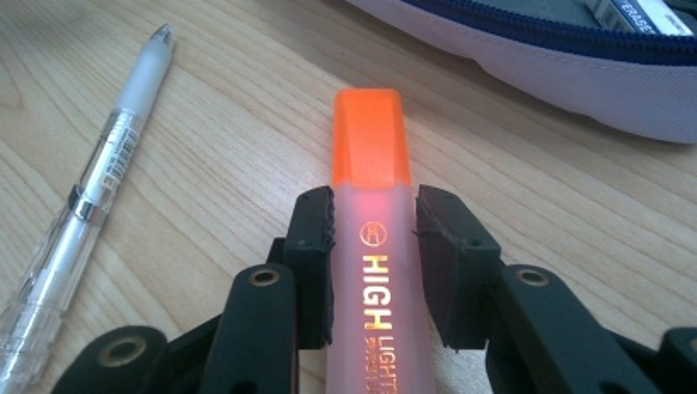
How far away from the viewer does the pencil case near <580, 69> sit?
[a] 44 millimeters
[b] 28 millimeters
[c] 110 millimeters
[d] 70 millimeters
Answer:
[c]
How far away from the viewer does the spot at <656, 207> sit?
[a] 212 millimeters
[b] 375 millimeters
[c] 68 millimeters
[d] 120 millimeters
Answer:
[d]
How far away from the viewer does the spot at <103, 46> sit?
[a] 103 millimeters
[b] 163 millimeters
[c] 65 millimeters
Answer:
[b]
How far away from the viewer does the spot at <617, 91> sit?
[a] 111 millimeters
[b] 28 millimeters
[c] 45 millimeters
[d] 70 millimeters
Answer:
[a]
